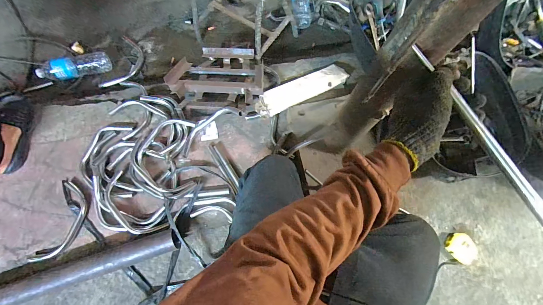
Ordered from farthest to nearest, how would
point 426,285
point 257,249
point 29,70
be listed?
point 29,70 > point 426,285 > point 257,249

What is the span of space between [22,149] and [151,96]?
417mm

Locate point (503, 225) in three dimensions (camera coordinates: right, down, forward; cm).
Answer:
(70.3, 22.2, 75.8)

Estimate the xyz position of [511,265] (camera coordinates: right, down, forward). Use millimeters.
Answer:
(699, 329, 728)

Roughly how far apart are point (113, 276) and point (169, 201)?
9.46 inches

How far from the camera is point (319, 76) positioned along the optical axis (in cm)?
86.5

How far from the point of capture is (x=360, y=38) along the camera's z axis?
2.914ft

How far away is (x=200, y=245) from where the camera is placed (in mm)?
709

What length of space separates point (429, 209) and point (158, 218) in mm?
808

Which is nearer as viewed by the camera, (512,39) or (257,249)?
(257,249)

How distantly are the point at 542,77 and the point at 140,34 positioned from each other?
157.1cm

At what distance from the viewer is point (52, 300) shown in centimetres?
65.6

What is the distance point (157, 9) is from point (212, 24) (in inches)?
10.26

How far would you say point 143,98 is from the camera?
0.827 m

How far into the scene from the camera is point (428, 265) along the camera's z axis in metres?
0.515

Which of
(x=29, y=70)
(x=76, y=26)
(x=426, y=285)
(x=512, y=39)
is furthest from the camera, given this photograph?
(x=76, y=26)

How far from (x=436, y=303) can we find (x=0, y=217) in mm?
1249

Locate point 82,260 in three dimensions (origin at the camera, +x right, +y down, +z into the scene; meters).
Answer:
(-0.520, 0.298, 0.687)

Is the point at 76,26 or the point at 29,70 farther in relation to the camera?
the point at 76,26

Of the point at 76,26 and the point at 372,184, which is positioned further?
the point at 76,26

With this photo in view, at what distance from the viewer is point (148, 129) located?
819 millimetres

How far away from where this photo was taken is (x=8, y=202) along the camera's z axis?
29.12 inches

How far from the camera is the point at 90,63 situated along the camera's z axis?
100.5 cm
